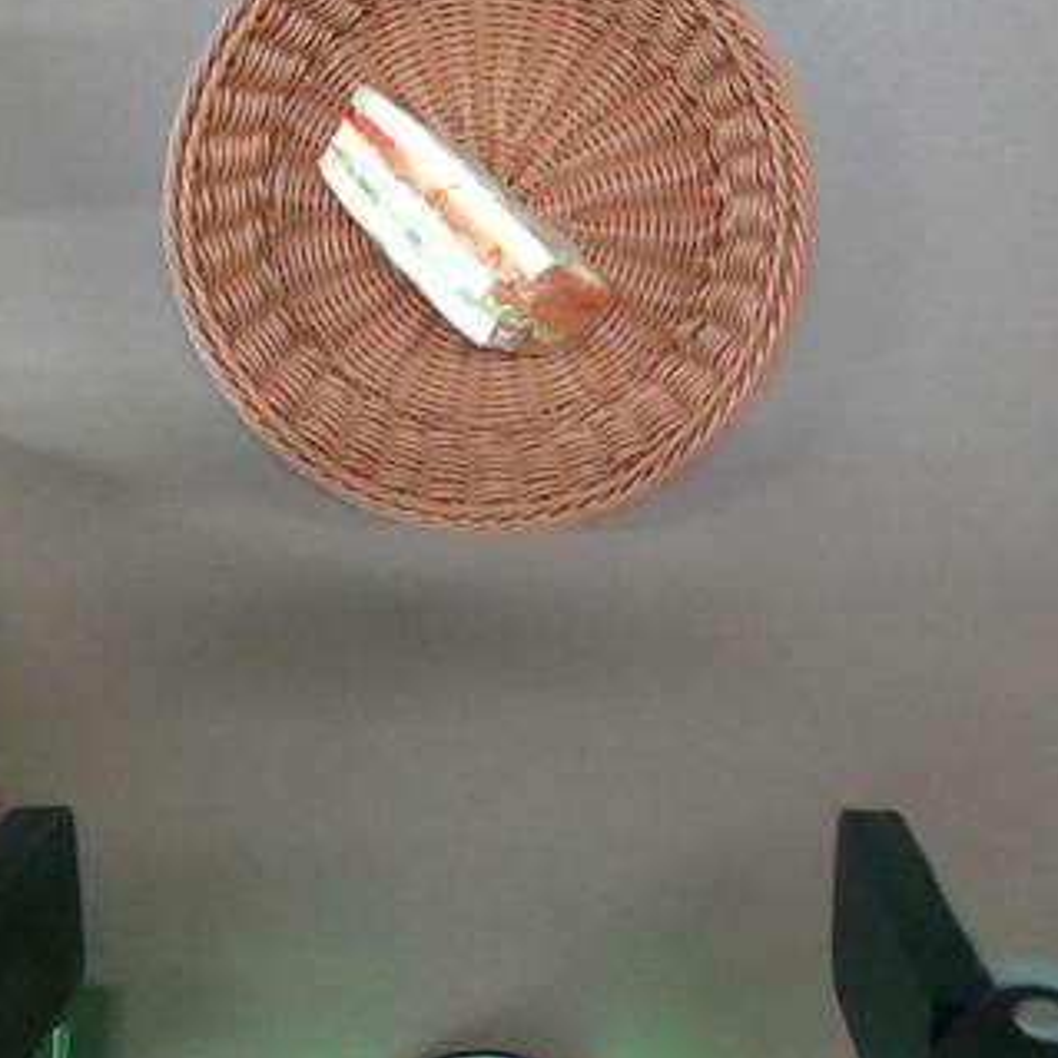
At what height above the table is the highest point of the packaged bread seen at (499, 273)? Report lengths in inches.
Its top is 5.0 in up.
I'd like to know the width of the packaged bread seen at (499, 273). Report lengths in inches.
2.2 in
